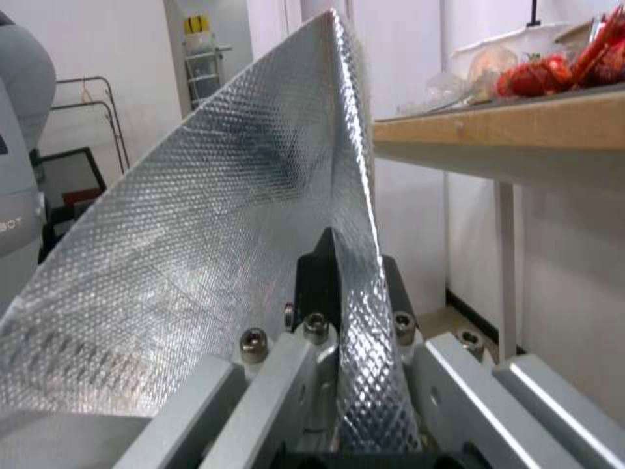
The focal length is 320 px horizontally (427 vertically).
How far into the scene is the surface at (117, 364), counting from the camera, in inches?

In camera coordinates, the surface at (117, 364) has a depth of 5.9 in.

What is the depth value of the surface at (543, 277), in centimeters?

The surface at (543, 277) has a depth from the camera of 101.3 cm.

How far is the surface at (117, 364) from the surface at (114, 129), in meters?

A string stretched from the surface at (117, 364) to the surface at (114, 129) would measure 3.247 m.

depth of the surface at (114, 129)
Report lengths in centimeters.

In this image, the depth of the surface at (114, 129) is roughly 280.7 cm.

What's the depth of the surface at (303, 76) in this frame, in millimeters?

Seen from the camera, the surface at (303, 76) lies at a depth of 149 mm.

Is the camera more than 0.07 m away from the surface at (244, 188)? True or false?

True.

